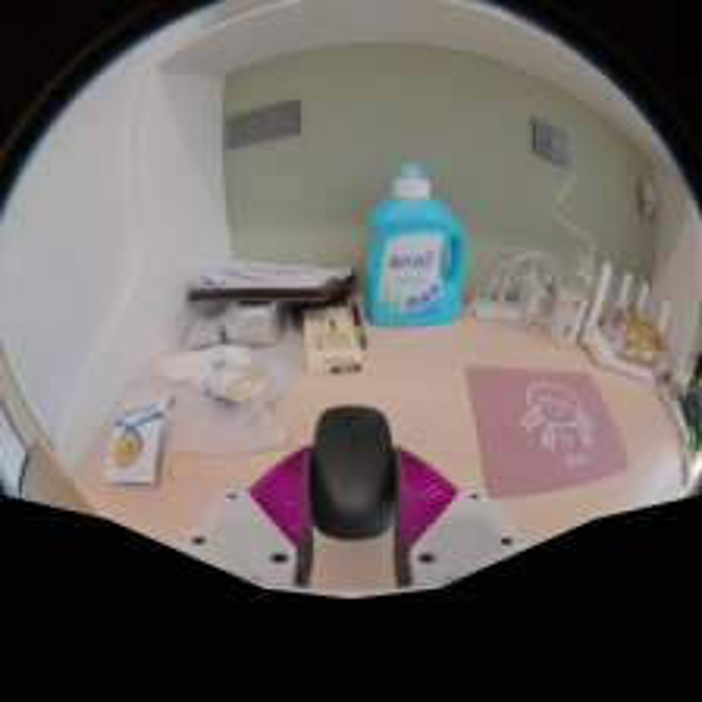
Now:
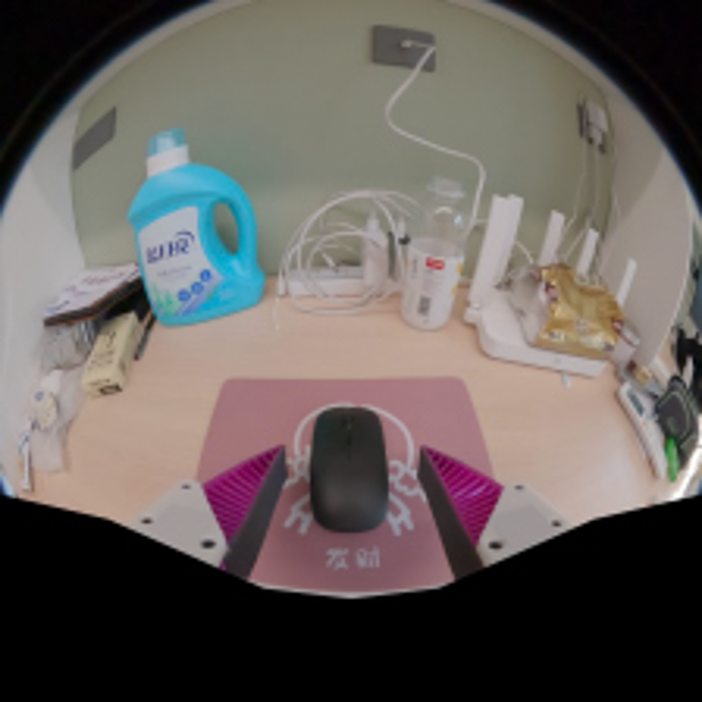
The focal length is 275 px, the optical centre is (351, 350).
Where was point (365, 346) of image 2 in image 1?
[538, 353]
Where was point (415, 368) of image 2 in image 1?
[567, 367]
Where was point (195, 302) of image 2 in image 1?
[419, 309]
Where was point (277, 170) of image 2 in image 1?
[471, 220]
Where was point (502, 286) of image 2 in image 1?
[598, 321]
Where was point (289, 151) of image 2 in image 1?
[481, 209]
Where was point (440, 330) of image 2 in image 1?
[569, 347]
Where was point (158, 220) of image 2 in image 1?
[409, 235]
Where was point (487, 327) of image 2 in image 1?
[596, 345]
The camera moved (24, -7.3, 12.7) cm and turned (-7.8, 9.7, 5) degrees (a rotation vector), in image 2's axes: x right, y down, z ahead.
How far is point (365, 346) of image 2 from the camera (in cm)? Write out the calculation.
Match in image 1: (538, 353)
Lens distortion: too large to triangulate
Depth by eye ≈ 32.1 cm
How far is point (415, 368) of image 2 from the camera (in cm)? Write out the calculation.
Match in image 1: (567, 367)
Lens distortion: too large to triangulate
Depth by eye ≈ 29.7 cm
